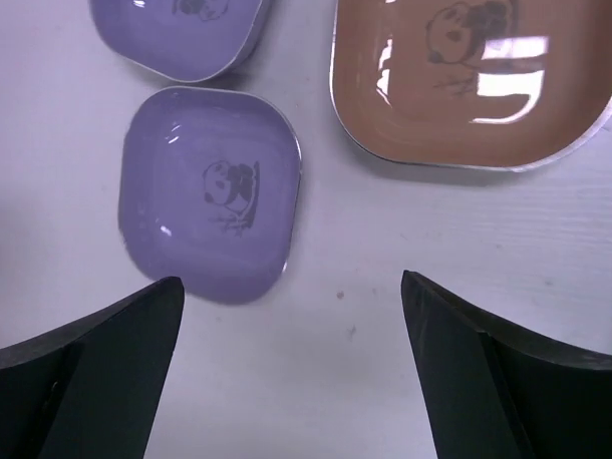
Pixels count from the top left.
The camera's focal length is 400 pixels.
The depth of the tan plate at (475, 78) is 23.1 centimetres.
Going straight from point (342, 224) to the tan plate at (475, 78) covers 12.0 centimetres.
The distance from point (250, 195) to point (455, 246) is 14.7 centimetres.
The camera sees point (145, 233) at a depth of 31.2 centimetres.
